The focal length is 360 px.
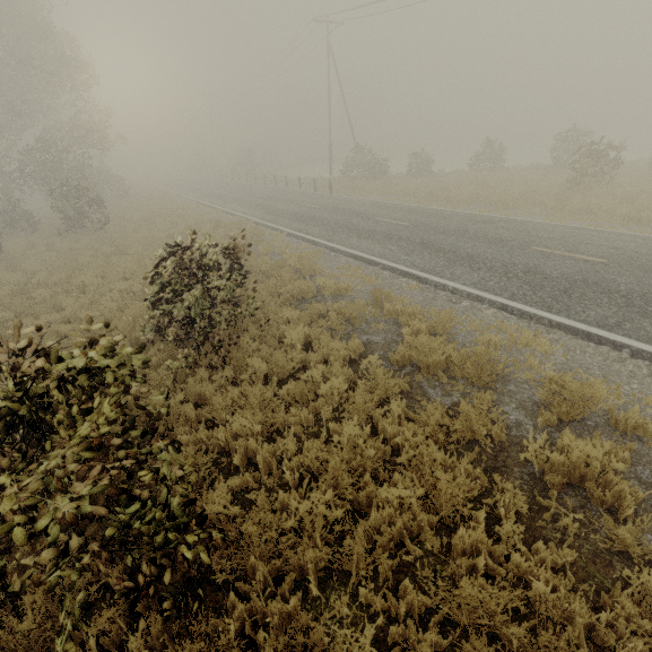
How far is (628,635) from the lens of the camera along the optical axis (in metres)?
3.06

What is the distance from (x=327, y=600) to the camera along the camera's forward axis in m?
3.61

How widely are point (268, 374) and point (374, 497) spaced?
3354 millimetres

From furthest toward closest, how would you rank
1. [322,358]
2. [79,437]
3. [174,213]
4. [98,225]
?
1. [174,213]
2. [98,225]
3. [322,358]
4. [79,437]

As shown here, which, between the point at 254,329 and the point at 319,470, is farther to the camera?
the point at 254,329

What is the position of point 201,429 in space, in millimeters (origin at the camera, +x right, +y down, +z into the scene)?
(-1909, 1591, 5446)

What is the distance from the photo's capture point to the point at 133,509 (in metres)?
2.74

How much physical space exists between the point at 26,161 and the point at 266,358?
2667 centimetres

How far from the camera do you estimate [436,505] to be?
427cm

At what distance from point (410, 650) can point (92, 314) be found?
9.81m

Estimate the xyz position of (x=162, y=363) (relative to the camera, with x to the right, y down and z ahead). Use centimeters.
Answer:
(-345, 78, 745)

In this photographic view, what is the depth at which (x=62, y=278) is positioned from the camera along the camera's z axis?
501 inches

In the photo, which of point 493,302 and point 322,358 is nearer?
point 322,358

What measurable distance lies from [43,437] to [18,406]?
1.63 feet

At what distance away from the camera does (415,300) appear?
931 cm

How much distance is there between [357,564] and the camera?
372cm

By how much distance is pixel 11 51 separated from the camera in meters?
22.5

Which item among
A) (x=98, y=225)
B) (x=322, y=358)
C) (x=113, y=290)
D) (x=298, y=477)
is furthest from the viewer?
(x=98, y=225)

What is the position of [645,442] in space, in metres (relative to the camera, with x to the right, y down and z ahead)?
(4.15, 1.52, 4.85)

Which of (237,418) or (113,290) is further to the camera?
(113,290)

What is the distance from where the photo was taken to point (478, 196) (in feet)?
66.4

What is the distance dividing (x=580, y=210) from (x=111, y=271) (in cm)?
1906

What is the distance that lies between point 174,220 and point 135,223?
2659mm
